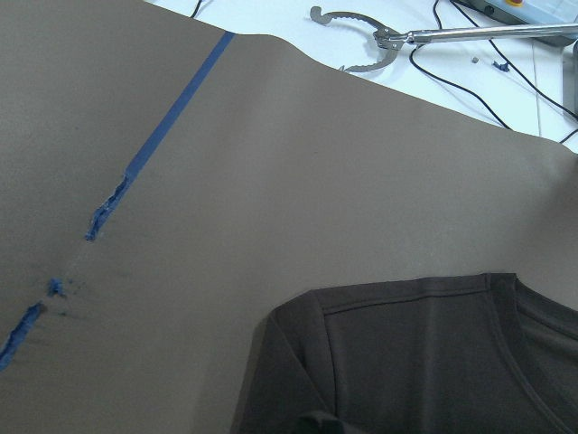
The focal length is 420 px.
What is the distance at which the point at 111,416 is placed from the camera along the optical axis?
0.725ft

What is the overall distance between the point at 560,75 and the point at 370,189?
559 mm

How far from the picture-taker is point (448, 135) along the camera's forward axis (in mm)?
393

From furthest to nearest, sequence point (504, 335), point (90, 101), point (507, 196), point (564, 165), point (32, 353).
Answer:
point (564, 165), point (507, 196), point (90, 101), point (504, 335), point (32, 353)

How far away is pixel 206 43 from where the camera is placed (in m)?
0.400

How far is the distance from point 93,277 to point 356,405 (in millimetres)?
177

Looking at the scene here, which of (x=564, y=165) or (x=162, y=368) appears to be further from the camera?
(x=564, y=165)

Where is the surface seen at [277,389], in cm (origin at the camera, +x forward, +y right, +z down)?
(24.4, -0.7, 9.8)

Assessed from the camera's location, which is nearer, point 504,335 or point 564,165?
point 504,335

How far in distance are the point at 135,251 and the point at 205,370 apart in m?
0.089

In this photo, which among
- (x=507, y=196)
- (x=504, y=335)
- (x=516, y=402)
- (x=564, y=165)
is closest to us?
(x=516, y=402)

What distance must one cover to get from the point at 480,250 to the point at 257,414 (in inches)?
8.22

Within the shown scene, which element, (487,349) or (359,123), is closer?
(487,349)

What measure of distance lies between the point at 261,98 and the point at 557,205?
27.8cm

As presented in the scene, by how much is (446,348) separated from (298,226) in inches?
5.10

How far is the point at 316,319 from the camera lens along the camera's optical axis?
0.270 m

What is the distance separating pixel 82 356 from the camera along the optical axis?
23.4 centimetres

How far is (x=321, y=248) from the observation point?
30.2 centimetres

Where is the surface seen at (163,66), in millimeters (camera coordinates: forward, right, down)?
(372, -111, -136)

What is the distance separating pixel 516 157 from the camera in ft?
1.290

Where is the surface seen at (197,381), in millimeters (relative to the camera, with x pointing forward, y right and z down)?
(239, -52, 92)

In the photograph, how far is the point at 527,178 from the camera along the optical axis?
0.381 meters

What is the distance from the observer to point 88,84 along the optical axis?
1.132 feet
